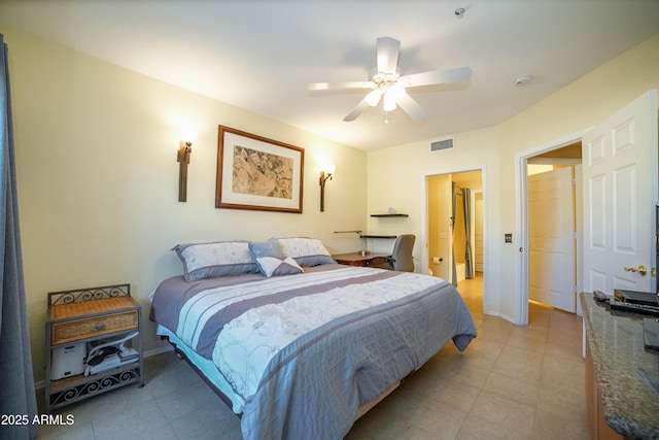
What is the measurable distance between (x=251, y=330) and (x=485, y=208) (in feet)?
11.9

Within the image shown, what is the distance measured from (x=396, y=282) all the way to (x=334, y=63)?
1.96 meters

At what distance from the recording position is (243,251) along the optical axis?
2637 millimetres

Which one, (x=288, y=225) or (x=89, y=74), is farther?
(x=288, y=225)

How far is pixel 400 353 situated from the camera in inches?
63.7

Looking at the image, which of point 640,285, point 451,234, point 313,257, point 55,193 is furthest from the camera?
point 451,234

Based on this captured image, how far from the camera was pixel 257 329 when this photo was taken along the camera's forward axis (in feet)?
4.13

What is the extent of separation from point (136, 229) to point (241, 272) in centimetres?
101

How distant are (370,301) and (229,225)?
77.7 inches

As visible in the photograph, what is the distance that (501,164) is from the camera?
11.5 feet

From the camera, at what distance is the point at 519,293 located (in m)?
3.22

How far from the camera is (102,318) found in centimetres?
178

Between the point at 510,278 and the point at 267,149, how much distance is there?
3552mm

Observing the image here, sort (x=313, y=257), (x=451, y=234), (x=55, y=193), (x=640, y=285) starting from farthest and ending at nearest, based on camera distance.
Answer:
(x=451, y=234) → (x=313, y=257) → (x=55, y=193) → (x=640, y=285)

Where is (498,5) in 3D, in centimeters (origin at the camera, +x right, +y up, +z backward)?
(106, 134, -161)

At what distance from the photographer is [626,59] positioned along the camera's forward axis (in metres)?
2.03

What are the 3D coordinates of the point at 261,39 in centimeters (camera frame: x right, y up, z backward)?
(-51, 135, -193)

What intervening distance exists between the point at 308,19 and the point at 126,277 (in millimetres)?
2556

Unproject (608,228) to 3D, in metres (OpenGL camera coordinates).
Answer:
(2.09, -0.06, -1.94)

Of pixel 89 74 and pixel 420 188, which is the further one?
pixel 420 188

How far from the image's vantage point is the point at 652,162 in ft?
5.11

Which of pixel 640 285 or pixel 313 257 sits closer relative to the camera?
pixel 640 285

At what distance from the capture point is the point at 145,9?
5.54ft
